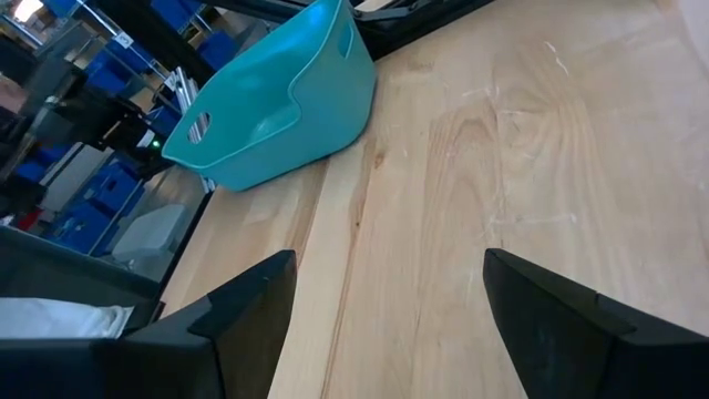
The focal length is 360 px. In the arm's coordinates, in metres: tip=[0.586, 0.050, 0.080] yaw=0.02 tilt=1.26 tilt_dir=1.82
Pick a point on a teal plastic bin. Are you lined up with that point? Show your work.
Teal plastic bin: at (318, 105)
Spot straight below the gripper: (482, 352)
Gap right in the image ≈ -0.055 m
Gap up in the image ≈ 0.178 m
Image right, in the arm's axes = (cos(yaw), sin(yaw)) = (cos(0.02), sin(0.02)) = (1.000, 0.020)
Image up, in the arm's axes = (-sin(yaw), cos(yaw)) = (-0.020, 1.000)
Move = gap right * image right + gap up * image up = -0.055 * (1.000, 0.020) + 0.178 * (-0.020, 1.000) = (-0.059, 0.177) m
Target = tip + move = (0.586, 0.050) + (-0.059, 0.177) = (0.527, 0.227) m
Length of the move = sqrt((-0.059)^2 + 0.177^2) = 0.187 m
Lined up (within 0.02 m)? 0.187 >= 0.02, so no
